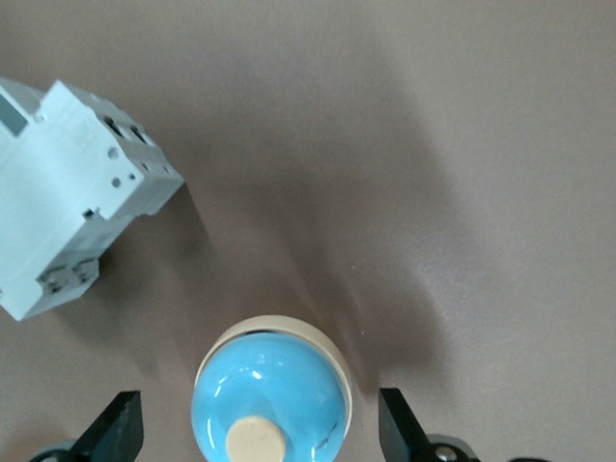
[request] If a rail moved the gripper sideways until it reached the grey circuit breaker at pixel column 47, row 196, would it carry the gripper right or left in the camera image?
[1] right [2] left
[reply] 2
[request] If the image were displayed upside down on a monitor, which of the blue bell at pixel column 269, row 409 or the grey circuit breaker at pixel column 47, row 196 would a viewer see further up the screen?
[1] the grey circuit breaker [2] the blue bell
[reply] 2
[request] Which of the grey circuit breaker at pixel column 47, row 196 or the blue bell at pixel column 269, row 409 could be slid right, as the camera sees it, without getting any closer to the other?
[1] the blue bell [2] the grey circuit breaker
[reply] 1
[request] If a loop walks image rows from top to bottom, which of the blue bell at pixel column 269, row 409 or the grey circuit breaker at pixel column 47, row 196 does it hit last?
[1] the grey circuit breaker [2] the blue bell
[reply] 2
